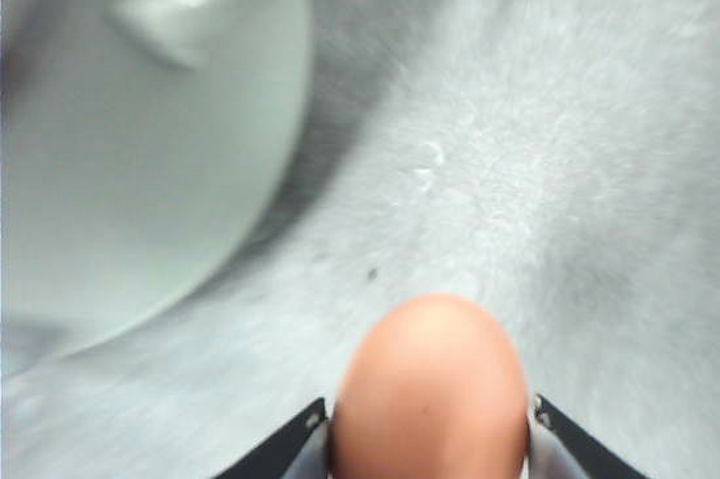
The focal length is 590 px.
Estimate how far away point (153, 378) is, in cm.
25.6
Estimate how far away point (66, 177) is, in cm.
14.2
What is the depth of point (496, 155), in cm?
24.7
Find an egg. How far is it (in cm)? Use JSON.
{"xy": [428, 422], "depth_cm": 10.8}
